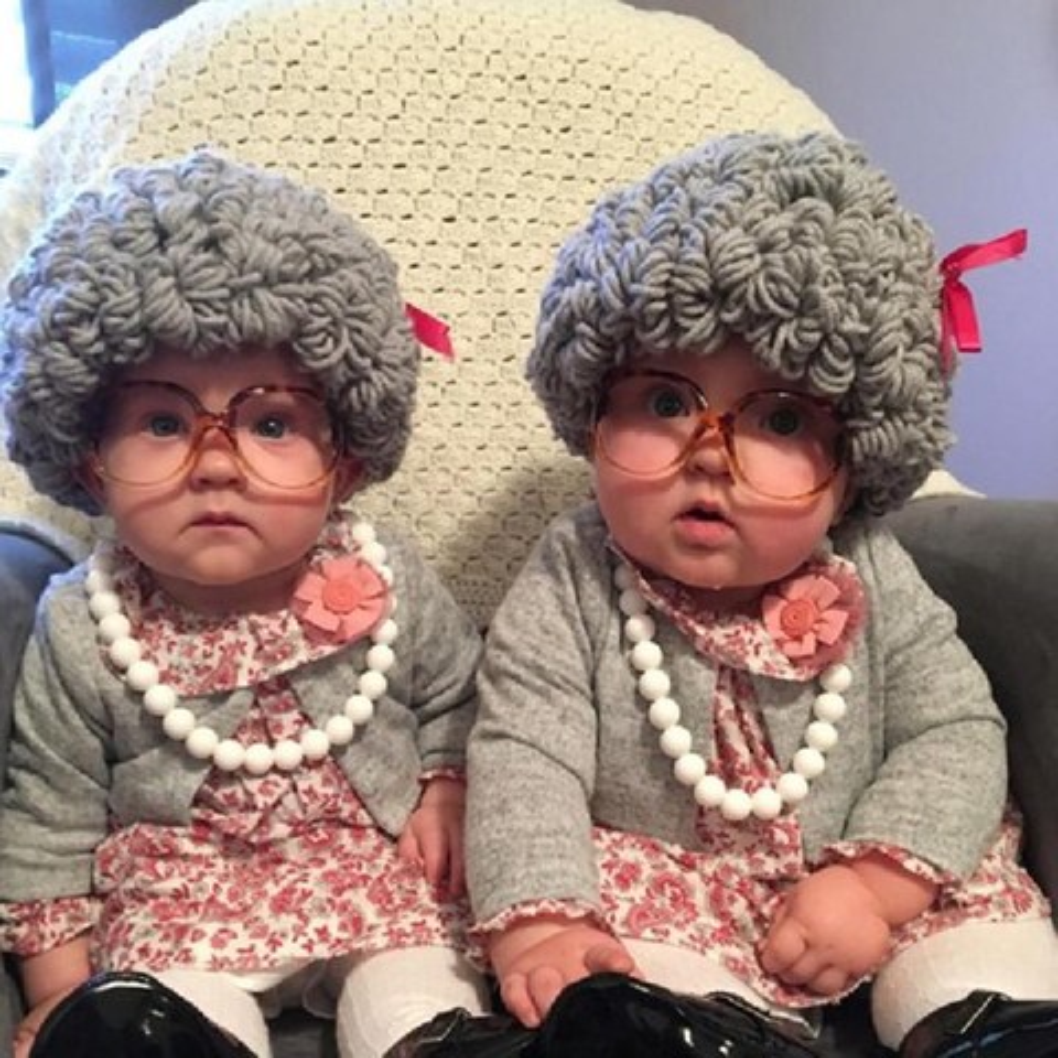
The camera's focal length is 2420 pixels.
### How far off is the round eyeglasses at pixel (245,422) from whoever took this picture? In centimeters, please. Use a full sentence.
The camera sees the round eyeglasses at pixel (245,422) at a depth of 116.9 cm.

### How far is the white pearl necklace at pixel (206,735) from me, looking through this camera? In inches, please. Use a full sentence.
The white pearl necklace at pixel (206,735) has a depth from the camera of 46.9 in.

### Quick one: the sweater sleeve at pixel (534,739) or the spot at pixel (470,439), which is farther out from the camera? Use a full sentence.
Of the spot at pixel (470,439) and the sweater sleeve at pixel (534,739), the one sitting further away is the spot at pixel (470,439).

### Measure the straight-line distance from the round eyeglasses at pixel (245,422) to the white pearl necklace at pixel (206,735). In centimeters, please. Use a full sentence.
distance from the round eyeglasses at pixel (245,422) to the white pearl necklace at pixel (206,735) is roughly 15.7 cm

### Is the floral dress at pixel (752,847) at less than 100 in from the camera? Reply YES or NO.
YES

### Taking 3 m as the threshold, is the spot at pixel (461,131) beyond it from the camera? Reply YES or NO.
NO

